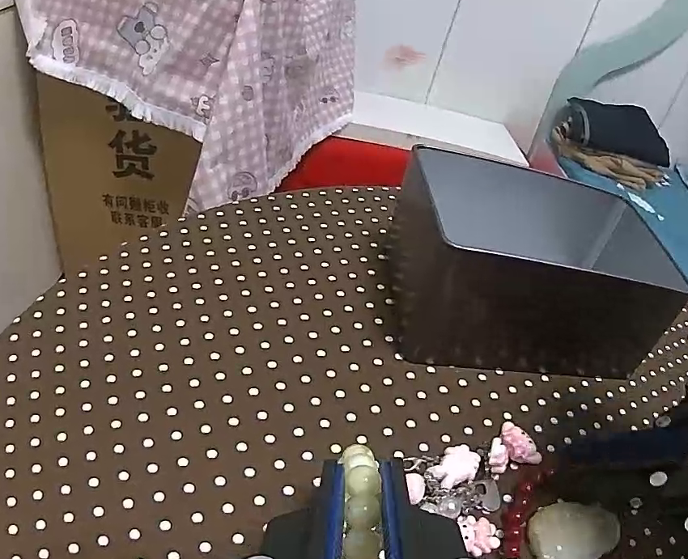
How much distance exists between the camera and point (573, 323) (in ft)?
0.712

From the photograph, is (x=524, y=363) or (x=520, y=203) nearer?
(x=524, y=363)

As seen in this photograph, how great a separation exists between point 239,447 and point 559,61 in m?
1.575

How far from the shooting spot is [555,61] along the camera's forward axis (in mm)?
1368

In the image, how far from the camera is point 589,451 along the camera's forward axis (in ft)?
0.604

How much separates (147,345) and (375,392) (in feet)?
0.343

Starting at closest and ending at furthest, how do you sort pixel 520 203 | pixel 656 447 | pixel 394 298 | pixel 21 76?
pixel 656 447 < pixel 394 298 < pixel 520 203 < pixel 21 76

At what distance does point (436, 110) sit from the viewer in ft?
4.864

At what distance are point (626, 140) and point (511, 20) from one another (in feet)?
1.606

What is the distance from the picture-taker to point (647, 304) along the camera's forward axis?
21.0 cm

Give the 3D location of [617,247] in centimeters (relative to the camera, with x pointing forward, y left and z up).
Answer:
(28.1, -17.0, 2.5)

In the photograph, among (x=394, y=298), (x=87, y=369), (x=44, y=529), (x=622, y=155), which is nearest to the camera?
(x=44, y=529)

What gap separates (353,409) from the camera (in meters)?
0.205

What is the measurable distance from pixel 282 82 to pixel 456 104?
81.3cm

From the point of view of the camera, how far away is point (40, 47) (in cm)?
68.3

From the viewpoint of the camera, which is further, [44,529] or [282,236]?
[282,236]

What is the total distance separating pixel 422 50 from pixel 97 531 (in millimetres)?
1520

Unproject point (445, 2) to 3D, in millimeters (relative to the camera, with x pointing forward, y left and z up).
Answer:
(1302, -285, 830)

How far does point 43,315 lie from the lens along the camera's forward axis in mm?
213

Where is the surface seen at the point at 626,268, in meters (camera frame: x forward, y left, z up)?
(0.267, -0.169, 0.011)

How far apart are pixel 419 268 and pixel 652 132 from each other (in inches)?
55.87

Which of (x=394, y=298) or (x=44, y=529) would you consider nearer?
(x=44, y=529)

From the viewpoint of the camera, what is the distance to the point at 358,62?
1442 millimetres
